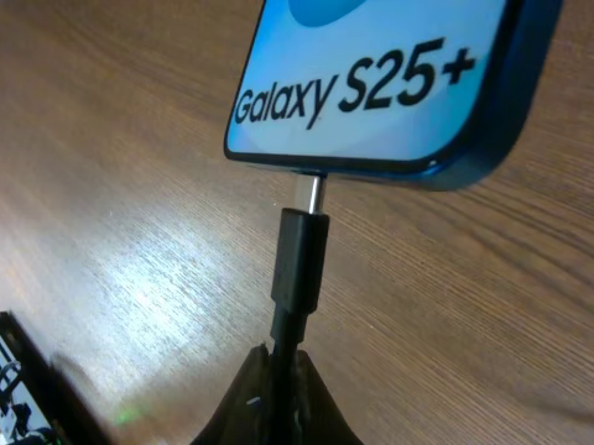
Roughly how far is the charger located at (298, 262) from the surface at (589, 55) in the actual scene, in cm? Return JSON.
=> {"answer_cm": 20.4}
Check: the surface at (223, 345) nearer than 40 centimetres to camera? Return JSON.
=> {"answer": true}
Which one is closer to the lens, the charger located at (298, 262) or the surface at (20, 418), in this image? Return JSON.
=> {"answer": "charger located at (298, 262)"}
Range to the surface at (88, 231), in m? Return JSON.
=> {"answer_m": 0.393}
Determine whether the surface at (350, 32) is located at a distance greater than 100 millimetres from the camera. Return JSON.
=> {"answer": false}
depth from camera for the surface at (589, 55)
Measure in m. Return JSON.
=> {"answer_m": 0.199}
